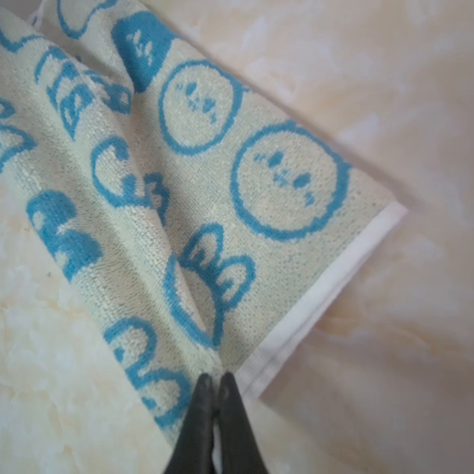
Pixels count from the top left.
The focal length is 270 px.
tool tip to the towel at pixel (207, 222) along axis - 5.8cm
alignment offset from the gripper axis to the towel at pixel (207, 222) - 0.2cm to the left, 3.4cm up
